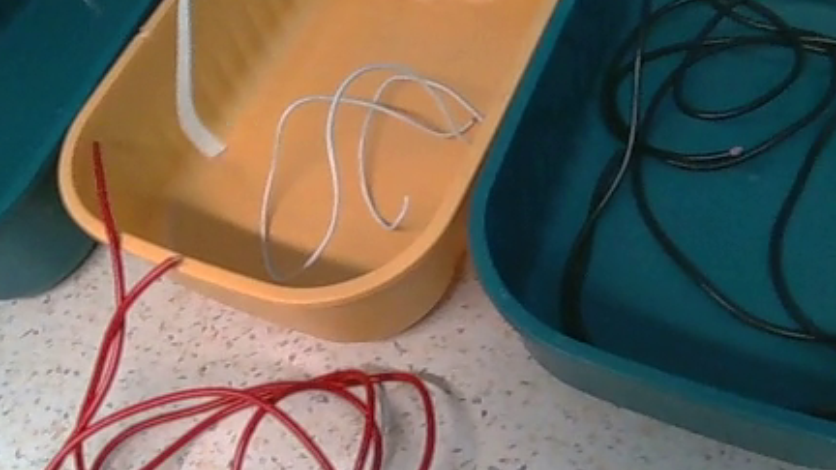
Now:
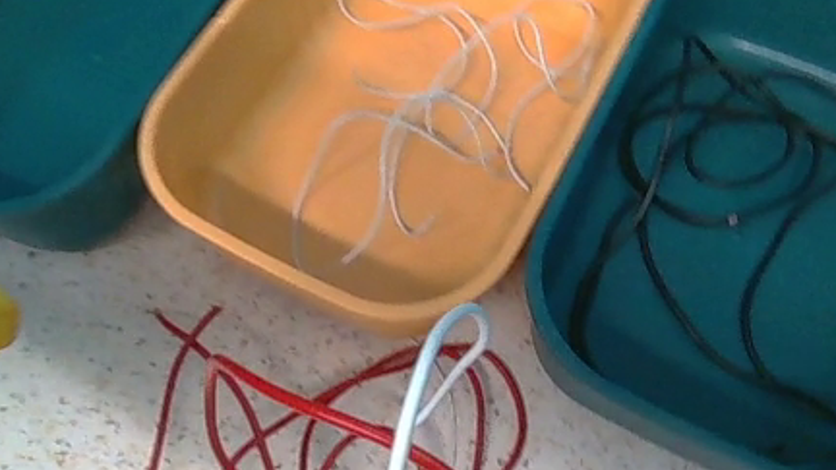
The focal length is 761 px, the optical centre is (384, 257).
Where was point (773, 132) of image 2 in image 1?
[775, 51]
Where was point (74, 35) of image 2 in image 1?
[39, 94]
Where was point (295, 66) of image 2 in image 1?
[247, 83]
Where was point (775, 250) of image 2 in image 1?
[802, 183]
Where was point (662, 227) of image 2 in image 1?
[660, 178]
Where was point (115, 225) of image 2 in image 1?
[72, 267]
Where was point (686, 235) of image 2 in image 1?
[690, 183]
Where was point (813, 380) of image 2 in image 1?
out of view
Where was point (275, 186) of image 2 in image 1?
[231, 204]
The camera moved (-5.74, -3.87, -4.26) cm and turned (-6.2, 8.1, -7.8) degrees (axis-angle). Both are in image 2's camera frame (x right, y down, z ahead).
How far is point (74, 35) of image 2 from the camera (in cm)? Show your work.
In image 1: (39, 94)
Lens distortion: small
Without the rotation = (39, 94) rotated by (6.2, -8.1, 7.8) degrees = (-80, -70)
Shift in x = -80 - 74 = -154 px
Pixels from centre = -80 - 384 = -464 px
Depth = (focal length * move right - pixels from centre * move ahead) / shift = (761 * (-5.74) - (-464) * (-4.26)) / (-154) = (-4368.14 - 1976.64) / (-154) = -6344.78 / (-154) = 41.2 cm
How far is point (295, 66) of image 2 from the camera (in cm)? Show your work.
In image 1: (247, 83)
Lens distortion: small
Without the rotation = (247, 83) rotated by (6.2, -8.1, 7.8) degrees = (159, -40)
Shift in x = 159 - 295 = -136 px
Pixels from centre = 159 - 384 = -225 px
Depth = (focal length * move right - pixels from centre * move ahead) / shift = (761 * (-5.74) - (-225) * (-4.26)) / (-136) = (-4368.14 - 958.5) / (-136) = -5326.64 / (-136) = 39.2 cm
